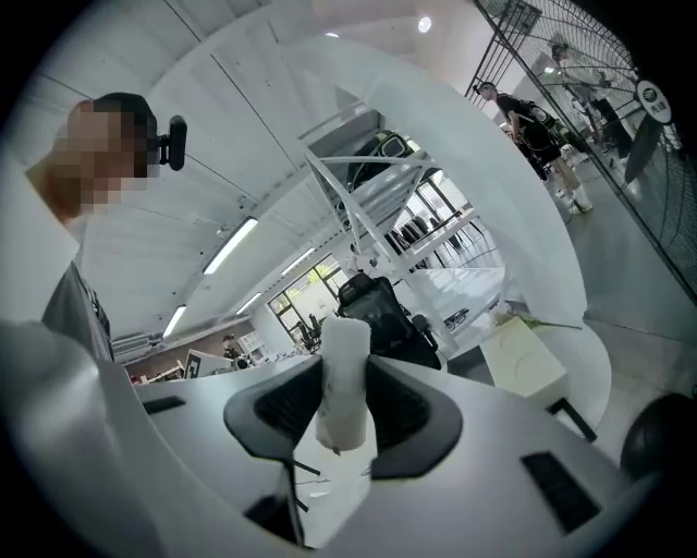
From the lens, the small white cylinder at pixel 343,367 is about 0.1m away.
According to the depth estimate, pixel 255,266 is 3.7m from the camera.
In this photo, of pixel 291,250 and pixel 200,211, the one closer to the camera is pixel 200,211.
